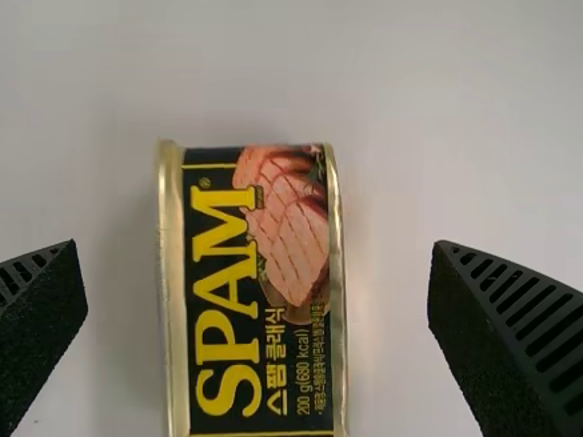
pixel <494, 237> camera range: 18.8 centimeters
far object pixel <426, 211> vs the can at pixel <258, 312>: pixel <426, 211>
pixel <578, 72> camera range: 19.0 centimeters
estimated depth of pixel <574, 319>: 9.0 centimeters
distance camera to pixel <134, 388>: 18.7 centimeters
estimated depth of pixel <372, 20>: 19.1 centimeters
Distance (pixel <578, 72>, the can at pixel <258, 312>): 14.5 centimeters
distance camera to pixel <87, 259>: 18.9 centimeters
